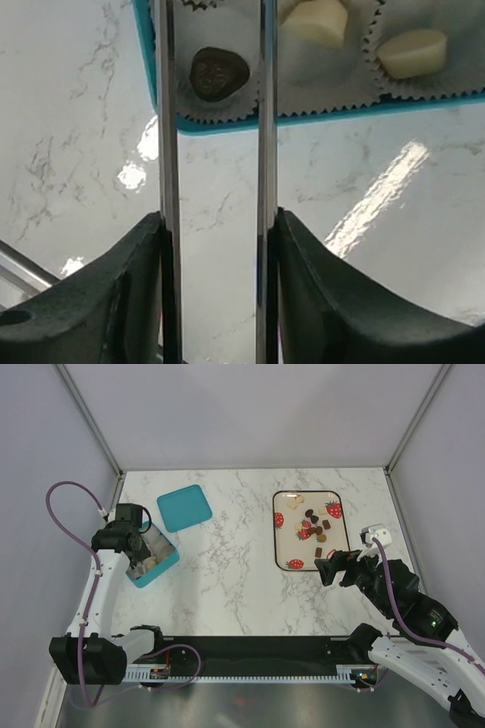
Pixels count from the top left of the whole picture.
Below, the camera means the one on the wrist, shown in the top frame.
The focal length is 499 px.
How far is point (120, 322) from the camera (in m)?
0.083
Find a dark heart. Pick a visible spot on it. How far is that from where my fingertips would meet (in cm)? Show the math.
Where the fingertips would meet: at (218, 224), depth ≈ 14.9 cm
Dark heart: at (221, 72), depth ≈ 27.5 cm
Forward = object depth − fingertip depth = 27.5 − 14.9 = 12.6 cm
Right of the fingertips ≈ 0.0 cm
Down from the fingertips ≈ -6.8 cm
Straight-line distance = √(forward² + right² + down²) = √(12.6² + 0.0² + (-6.8)²) = 14.3 cm
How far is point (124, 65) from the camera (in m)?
0.300
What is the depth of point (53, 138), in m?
0.321
